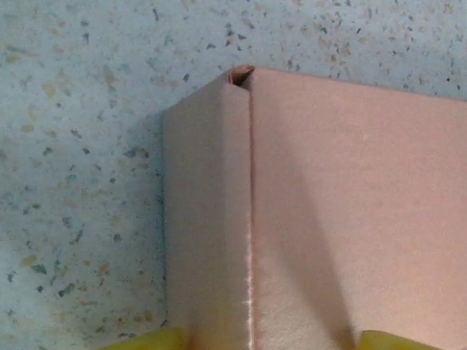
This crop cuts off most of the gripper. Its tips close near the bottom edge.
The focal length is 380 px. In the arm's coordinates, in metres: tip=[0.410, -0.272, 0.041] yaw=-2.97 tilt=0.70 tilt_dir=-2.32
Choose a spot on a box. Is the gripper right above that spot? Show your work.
Box: pixel (337, 211)
Spot straight below the gripper: (270, 348)
Offset right in the image ≈ 0.010 m
Offset up in the image ≈ 0.035 m
Image right, in the arm's axes = (cos(yaw), sin(yaw)) = (cos(-2.97), sin(-2.97)) = (-0.985, -0.171)
Image up, in the arm's axes = (-sin(yaw), cos(yaw)) = (0.171, -0.985)
Move = offset right * image right + offset up * image up = 0.010 * (-0.985, -0.171) + 0.035 * (0.171, -0.985) = (-0.004, -0.036) m
New position = tip + move = (0.410, -0.272) + (-0.004, -0.036) = (0.406, -0.308) m
Length of the move = sqrt((-0.004)^2 + (-0.036)^2) = 0.036 m
Lined up (within 0.02 m)? 0.036 >= 0.02, so no
